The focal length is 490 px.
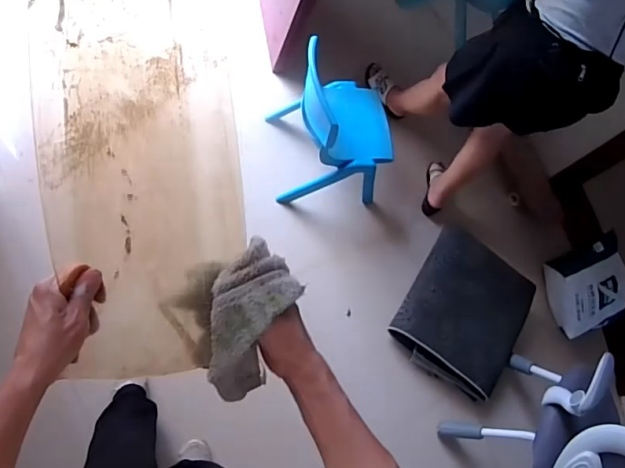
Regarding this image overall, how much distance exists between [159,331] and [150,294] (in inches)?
1.40

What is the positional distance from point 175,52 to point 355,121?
1.098m

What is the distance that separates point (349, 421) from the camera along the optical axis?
42.8 cm

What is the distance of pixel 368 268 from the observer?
1.657 meters

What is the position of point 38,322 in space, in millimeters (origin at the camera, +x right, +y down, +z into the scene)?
(-230, 77, 359)

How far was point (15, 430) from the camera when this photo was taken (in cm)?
31.9

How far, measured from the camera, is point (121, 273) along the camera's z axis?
42.3 cm

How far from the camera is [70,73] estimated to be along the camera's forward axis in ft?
1.231

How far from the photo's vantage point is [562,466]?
1.051 metres

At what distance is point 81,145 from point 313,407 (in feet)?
1.067

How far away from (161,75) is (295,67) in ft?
4.458

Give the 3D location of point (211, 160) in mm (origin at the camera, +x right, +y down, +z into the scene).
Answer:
(-95, -70, 452)

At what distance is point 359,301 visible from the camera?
63.60 inches

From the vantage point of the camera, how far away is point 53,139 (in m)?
0.369

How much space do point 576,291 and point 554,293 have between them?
9.5 cm

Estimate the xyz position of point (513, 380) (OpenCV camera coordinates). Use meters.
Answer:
(0.752, 0.511, 1.599)

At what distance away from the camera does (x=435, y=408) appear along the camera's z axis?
1617mm

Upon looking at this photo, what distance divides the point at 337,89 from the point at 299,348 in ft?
3.952
